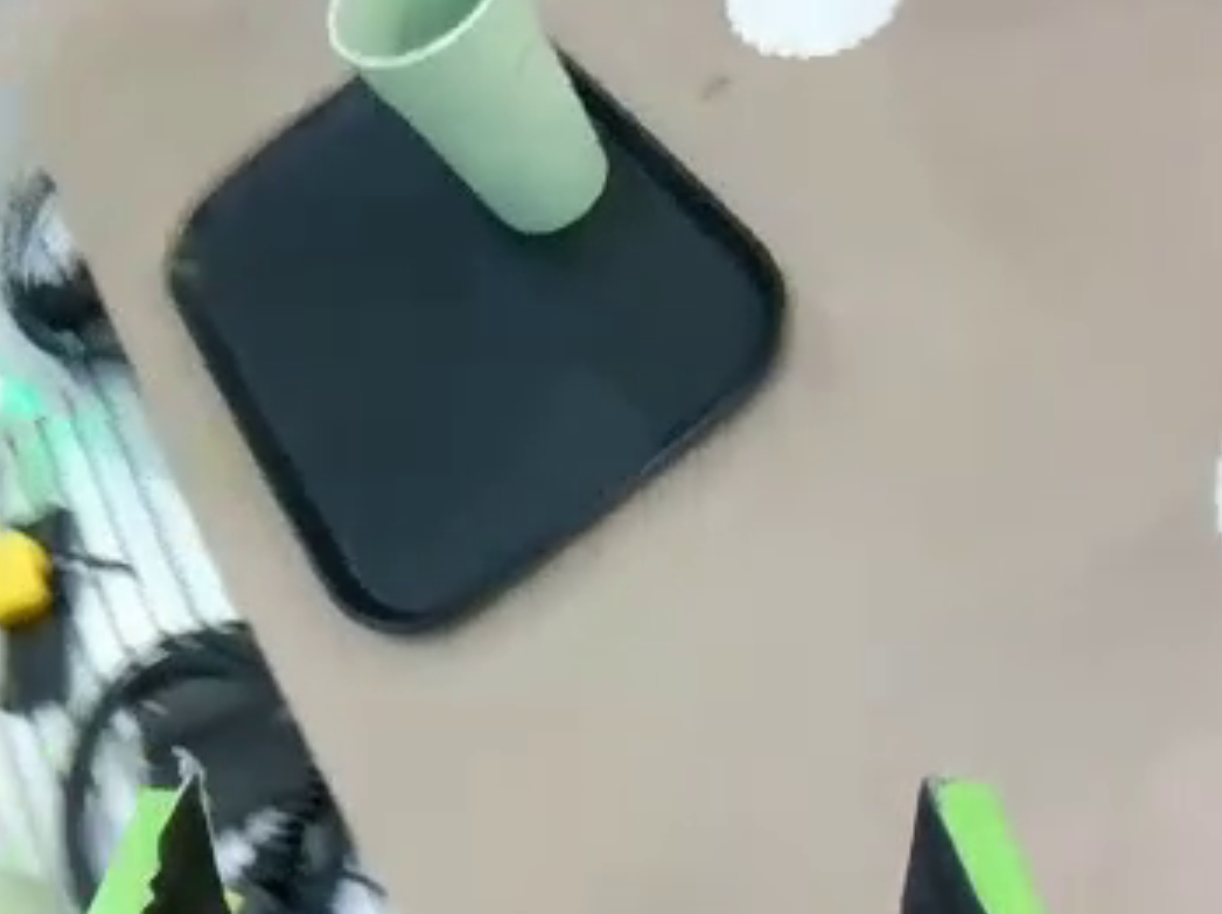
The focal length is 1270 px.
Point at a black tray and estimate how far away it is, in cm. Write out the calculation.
Position in the image: (453, 386)
Endpoints: (265, 467), (659, 147)
Size in the image = √((659 − 265)² + (467 − 147)²) = 508 px
Physical size ≈ 26.2 cm
Distance = focal length × physical size / size in the image = 1270 × 26.2 / 508 = 65.5 cm
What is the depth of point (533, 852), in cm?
53.1
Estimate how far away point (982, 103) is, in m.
0.582
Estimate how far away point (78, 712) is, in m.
0.835
